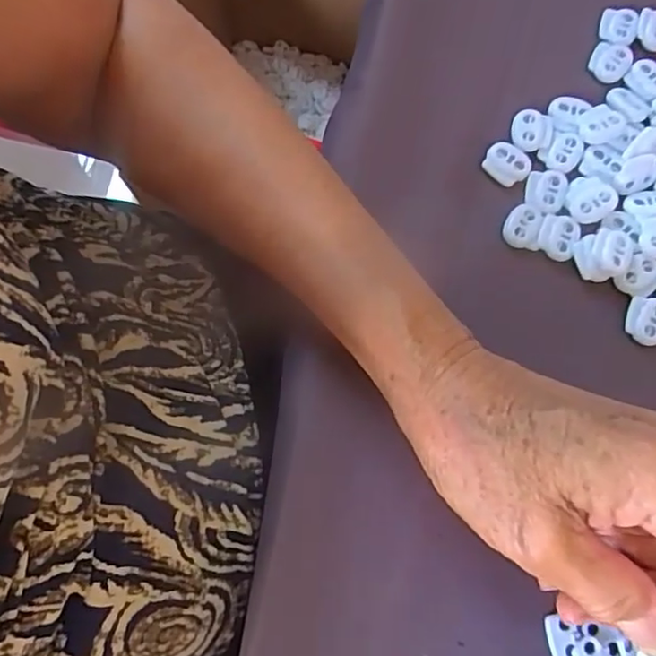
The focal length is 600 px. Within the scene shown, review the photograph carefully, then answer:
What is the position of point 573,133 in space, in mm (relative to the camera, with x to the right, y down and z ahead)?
(121, -97, 299)

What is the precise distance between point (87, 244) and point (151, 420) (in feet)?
0.32

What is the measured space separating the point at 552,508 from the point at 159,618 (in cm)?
16.3

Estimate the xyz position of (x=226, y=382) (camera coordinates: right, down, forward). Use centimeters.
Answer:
(-5.0, 2.7, 29.6)

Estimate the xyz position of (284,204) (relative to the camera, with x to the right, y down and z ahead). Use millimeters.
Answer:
(-17, -49, 237)

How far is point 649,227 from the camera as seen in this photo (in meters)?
0.28

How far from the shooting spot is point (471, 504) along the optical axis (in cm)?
20.3

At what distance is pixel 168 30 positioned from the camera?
26.1 centimetres

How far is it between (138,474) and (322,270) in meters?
0.11

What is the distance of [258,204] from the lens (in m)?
0.24

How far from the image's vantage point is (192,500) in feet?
0.86

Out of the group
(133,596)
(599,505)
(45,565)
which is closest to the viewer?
(599,505)

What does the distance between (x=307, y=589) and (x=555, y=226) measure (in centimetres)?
20.0

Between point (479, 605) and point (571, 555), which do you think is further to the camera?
point (479, 605)

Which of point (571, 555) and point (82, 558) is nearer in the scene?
point (571, 555)

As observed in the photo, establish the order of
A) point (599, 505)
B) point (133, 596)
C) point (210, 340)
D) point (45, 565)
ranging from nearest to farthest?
point (599, 505), point (45, 565), point (133, 596), point (210, 340)

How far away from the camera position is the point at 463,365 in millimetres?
211

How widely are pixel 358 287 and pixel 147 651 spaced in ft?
0.56

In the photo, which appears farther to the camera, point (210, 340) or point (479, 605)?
point (210, 340)

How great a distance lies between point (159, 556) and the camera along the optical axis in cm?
25.1

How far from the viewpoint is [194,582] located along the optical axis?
25.8 centimetres

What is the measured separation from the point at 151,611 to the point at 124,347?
10.9cm

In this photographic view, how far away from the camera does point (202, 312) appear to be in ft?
1.01
